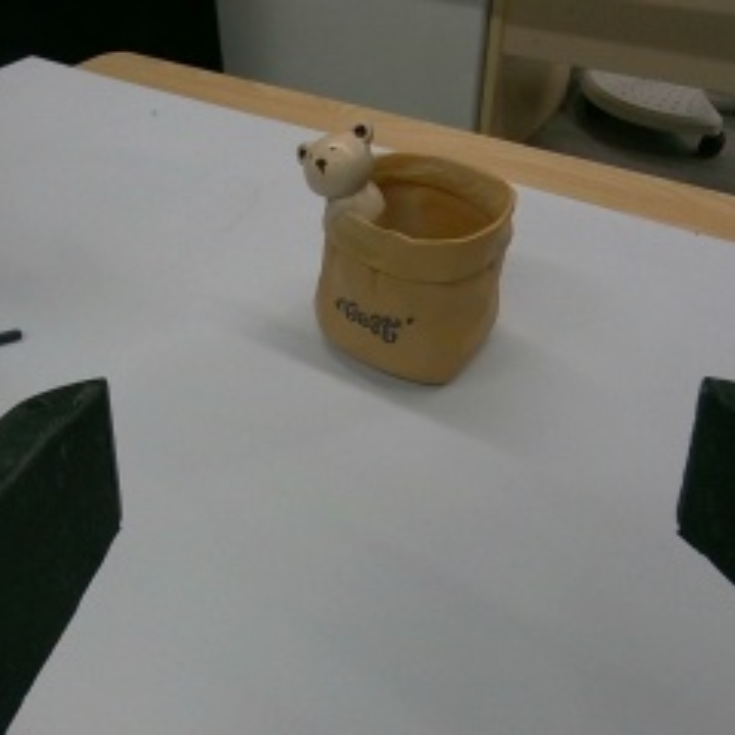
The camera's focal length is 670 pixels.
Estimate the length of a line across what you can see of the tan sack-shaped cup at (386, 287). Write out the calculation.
Real size ~ 9.5 cm
Edge pixels: (372, 365), (412, 154)
Apparent size = sqrt((412 - 372)**2 + (365 - 154)**2) = 215 px
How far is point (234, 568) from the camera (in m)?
0.236
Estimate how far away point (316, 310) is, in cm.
31.5
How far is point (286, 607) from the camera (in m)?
0.224
